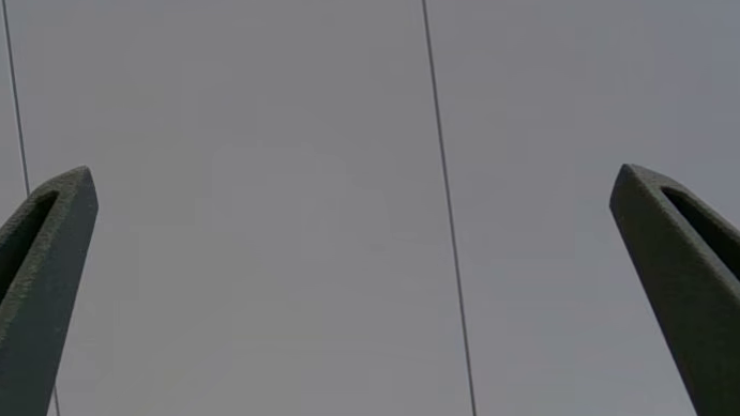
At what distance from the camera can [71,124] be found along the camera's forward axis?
55.9 centimetres

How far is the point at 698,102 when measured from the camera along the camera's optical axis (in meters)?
0.629

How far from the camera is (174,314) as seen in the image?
1.902 feet

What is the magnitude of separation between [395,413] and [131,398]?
23.0 cm

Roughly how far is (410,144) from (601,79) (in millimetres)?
176

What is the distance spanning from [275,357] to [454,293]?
0.166m

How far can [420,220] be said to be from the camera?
603 mm

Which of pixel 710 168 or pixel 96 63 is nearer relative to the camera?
pixel 96 63

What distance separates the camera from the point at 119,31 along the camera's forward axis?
1.836 ft

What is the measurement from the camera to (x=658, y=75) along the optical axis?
623mm

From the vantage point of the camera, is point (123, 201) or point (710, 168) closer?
point (123, 201)

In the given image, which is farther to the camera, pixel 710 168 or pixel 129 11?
pixel 710 168

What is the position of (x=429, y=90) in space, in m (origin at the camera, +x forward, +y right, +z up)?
(0.596, 0.049, 0.100)

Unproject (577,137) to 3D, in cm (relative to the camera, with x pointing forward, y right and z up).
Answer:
(62.0, 17.9, 6.2)

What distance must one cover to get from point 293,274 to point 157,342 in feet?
0.429

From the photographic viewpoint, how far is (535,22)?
23.85 inches

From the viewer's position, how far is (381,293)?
603 mm

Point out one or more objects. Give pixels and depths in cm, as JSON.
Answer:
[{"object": "grey wall panels", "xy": [258, 90], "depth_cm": 57.7}]
